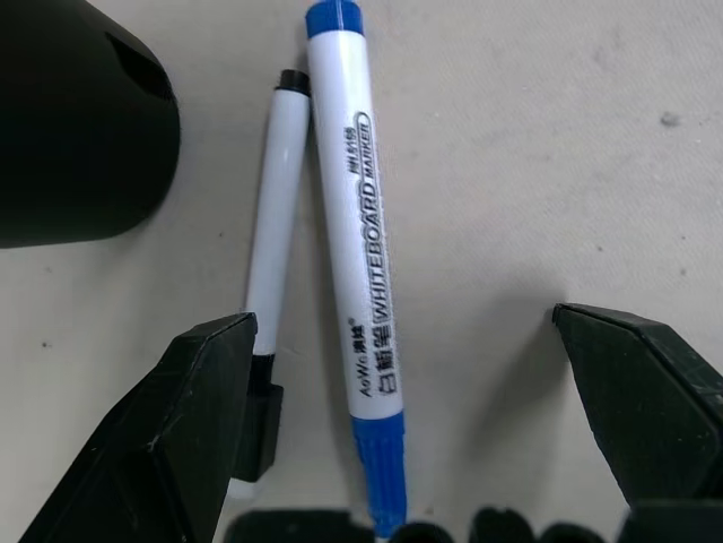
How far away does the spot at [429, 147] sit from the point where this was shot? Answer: 11 cm
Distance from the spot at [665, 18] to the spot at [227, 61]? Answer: 10 cm
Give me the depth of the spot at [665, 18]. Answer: 10 cm
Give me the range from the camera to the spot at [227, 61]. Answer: 12 cm
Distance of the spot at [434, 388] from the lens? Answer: 12 cm
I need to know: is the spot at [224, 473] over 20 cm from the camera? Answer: no
